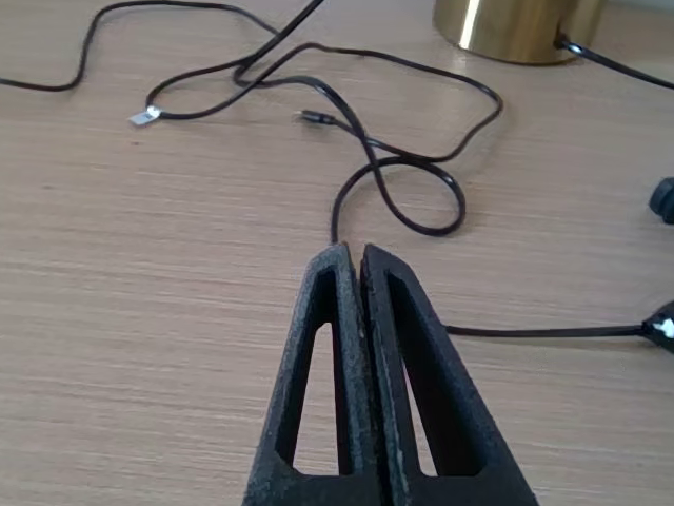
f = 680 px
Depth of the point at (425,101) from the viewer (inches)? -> 19.7 inches
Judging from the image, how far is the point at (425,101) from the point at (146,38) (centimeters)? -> 21.7 centimeters
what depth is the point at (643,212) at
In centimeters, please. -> 43.7 centimeters
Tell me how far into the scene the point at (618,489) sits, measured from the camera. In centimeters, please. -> 29.3 centimeters
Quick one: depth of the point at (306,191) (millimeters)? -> 411 millimeters
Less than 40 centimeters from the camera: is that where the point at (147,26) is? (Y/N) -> N
